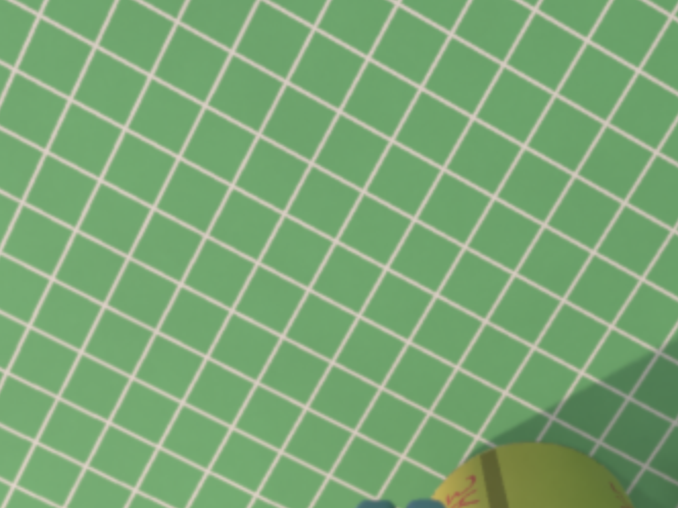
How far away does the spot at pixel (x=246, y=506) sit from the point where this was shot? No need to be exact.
The spot at pixel (x=246, y=506) lies at roughly 27 cm from the camera.
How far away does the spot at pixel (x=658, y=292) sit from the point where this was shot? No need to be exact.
In this image, the depth of the spot at pixel (x=658, y=292) is roughly 24 cm.
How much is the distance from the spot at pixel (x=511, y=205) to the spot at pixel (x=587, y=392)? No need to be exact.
The distance separating the spot at pixel (x=511, y=205) and the spot at pixel (x=587, y=392) is roughly 6 cm.
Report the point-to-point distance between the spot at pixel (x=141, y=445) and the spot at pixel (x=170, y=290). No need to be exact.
The spot at pixel (x=141, y=445) and the spot at pixel (x=170, y=290) sit about 5 cm from each other.
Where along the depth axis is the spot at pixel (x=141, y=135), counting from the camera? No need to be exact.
The camera is separated from the spot at pixel (x=141, y=135) by 24 cm.
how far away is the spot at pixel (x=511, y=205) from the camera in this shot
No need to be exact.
The spot at pixel (x=511, y=205) lies at roughly 24 cm from the camera.
